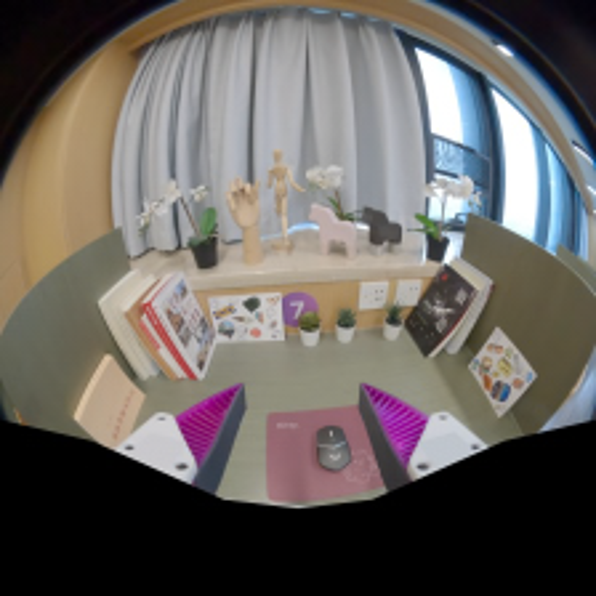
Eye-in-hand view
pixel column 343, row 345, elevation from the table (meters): 0.00
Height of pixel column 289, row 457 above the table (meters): 0.00
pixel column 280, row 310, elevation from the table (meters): 0.10
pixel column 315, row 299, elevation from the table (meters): 0.12
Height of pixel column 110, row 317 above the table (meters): 0.22
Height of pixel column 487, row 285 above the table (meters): 0.24
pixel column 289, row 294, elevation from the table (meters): 0.14
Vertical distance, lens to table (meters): 0.46
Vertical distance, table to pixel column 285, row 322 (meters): 0.05
